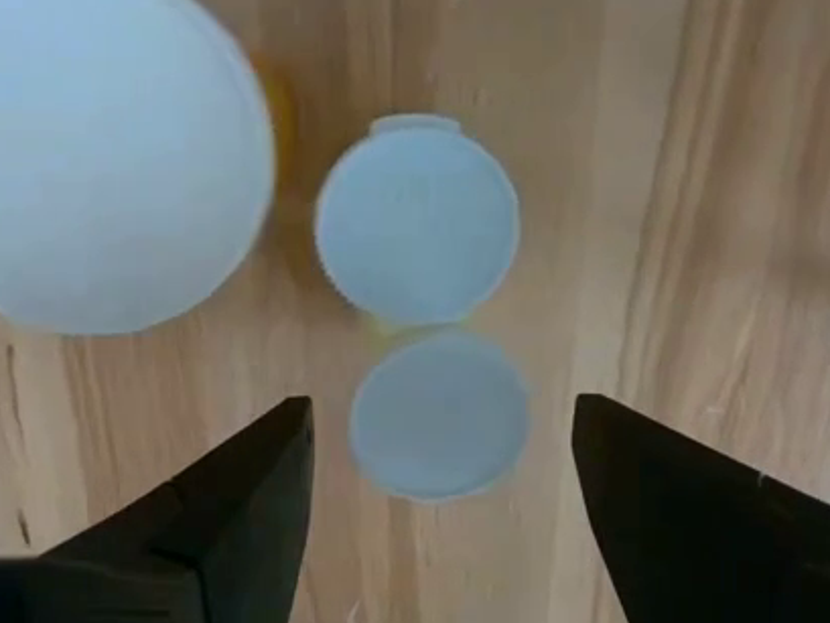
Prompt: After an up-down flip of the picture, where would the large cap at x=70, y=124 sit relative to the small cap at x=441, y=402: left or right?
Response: Left.

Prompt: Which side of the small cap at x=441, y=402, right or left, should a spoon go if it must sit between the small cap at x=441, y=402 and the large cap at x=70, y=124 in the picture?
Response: Left.

